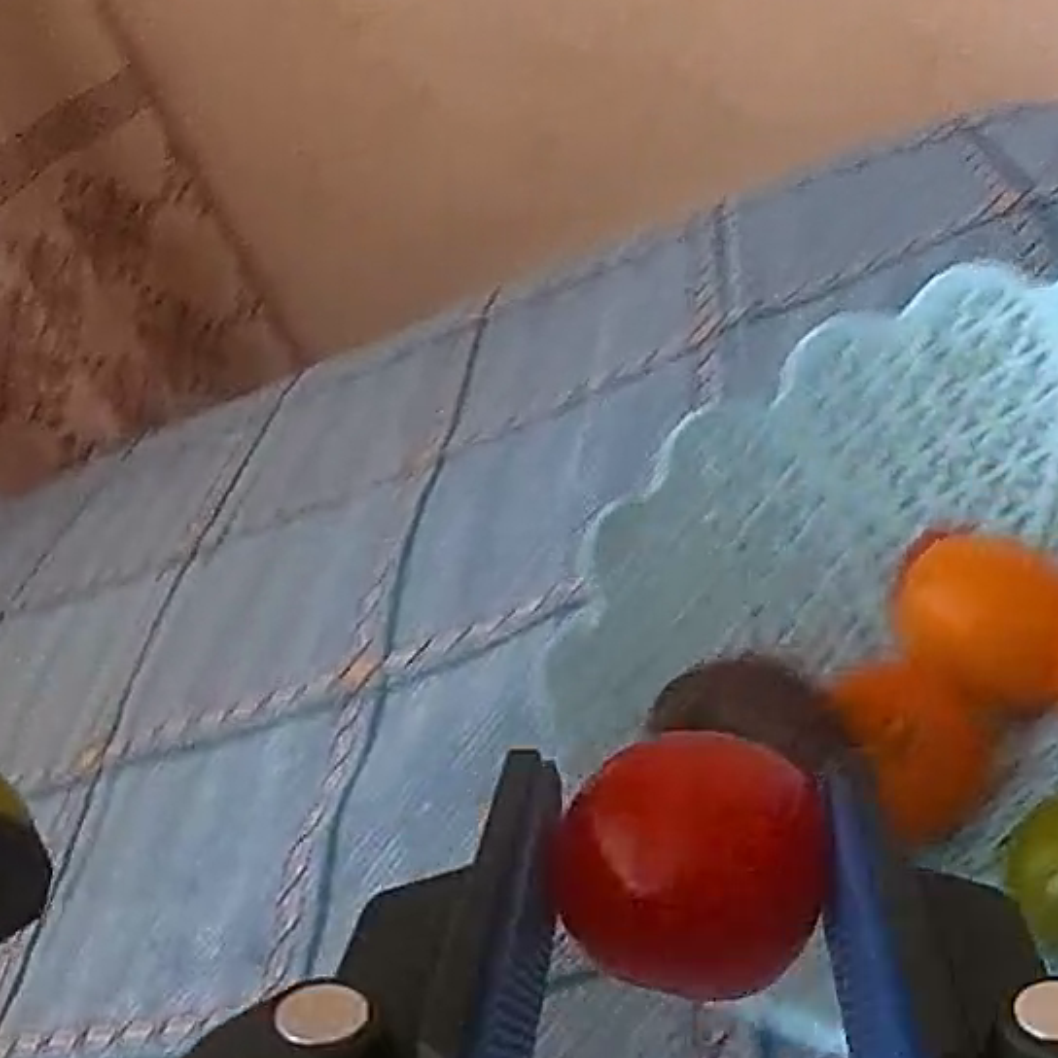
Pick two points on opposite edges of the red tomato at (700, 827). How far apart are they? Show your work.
Physical span ≈ 2.6 cm
Edges: (658, 989), (725, 735)
Span in pixels = √((725 - 658)² + (989 - 735)²) = 263 px
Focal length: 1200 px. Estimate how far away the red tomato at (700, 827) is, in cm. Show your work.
Distance from the camera = focal length × physical span / span in pixels = 1200 × 2.6 / 263 = 11.9 cm
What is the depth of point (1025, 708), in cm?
23.7
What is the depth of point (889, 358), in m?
0.306
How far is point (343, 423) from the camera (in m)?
0.553
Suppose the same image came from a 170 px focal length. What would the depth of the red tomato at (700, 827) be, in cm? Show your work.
Distance from the camera = focal length × physical span / span in pixels = 170 × 2.6 / 263 = 1.7 cm
